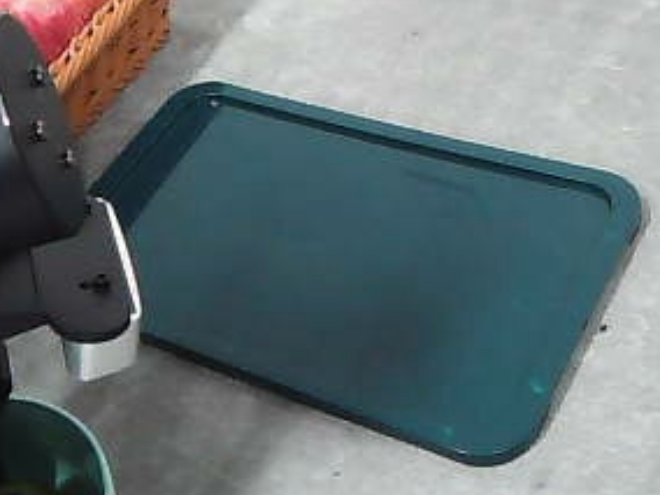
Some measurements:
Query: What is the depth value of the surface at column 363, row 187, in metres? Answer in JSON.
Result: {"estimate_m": 0.523}
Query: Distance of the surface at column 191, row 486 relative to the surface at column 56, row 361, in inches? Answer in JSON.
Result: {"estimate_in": 4.0}
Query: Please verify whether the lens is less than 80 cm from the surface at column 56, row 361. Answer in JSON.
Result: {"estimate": true}
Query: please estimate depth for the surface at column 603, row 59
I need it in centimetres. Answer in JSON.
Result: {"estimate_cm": 55.7}
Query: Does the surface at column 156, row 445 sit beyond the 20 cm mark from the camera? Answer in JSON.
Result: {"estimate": true}
